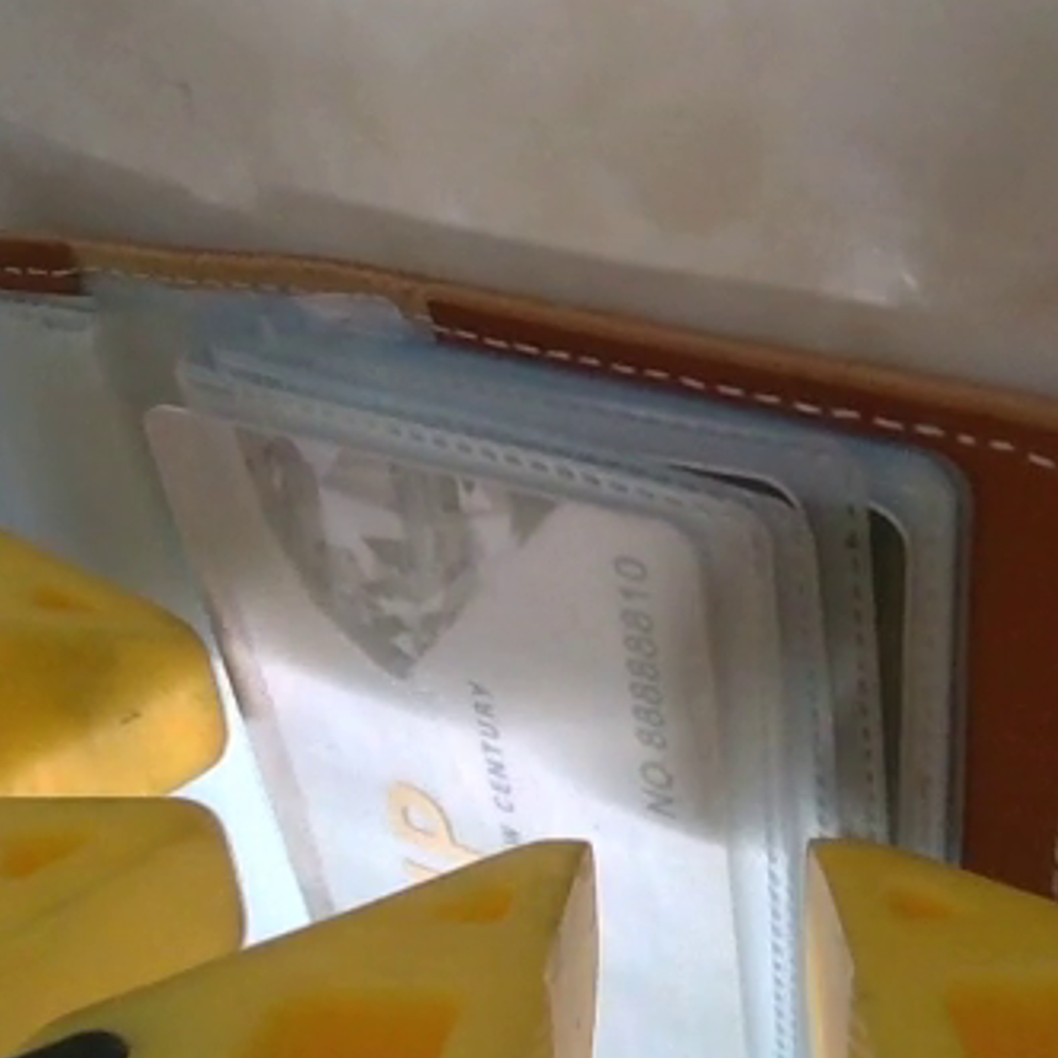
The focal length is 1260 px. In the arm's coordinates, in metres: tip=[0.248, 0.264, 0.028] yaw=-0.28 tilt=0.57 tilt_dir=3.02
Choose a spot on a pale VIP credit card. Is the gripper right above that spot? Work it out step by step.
Pale VIP credit card: at (473, 664)
Where the gripper would land: (730, 863)
Gap right in the image ≈ -0.023 m
Gap up in the image ≈ 0.010 m
Image right, in the arm's axes = (cos(yaw), sin(yaw)) = (cos(-0.28), sin(-0.28)) = (0.961, -0.276)
Image up, in the arm's axes = (-sin(yaw), cos(yaw)) = (0.276, 0.961)
Move = gap right × image right + gap up × image up = -0.023 × (0.961, -0.276) + 0.010 × (0.276, 0.961) = (-0.019, 0.016) m
New position = tip + move = (0.248, 0.264) + (-0.019, 0.016) = (0.229, 0.280) m
Distance to move = √((-0.019)² + 0.016²) = 0.025 m
Lined up (within 0.02 m)? 0.025 ≥ 0.02, so no
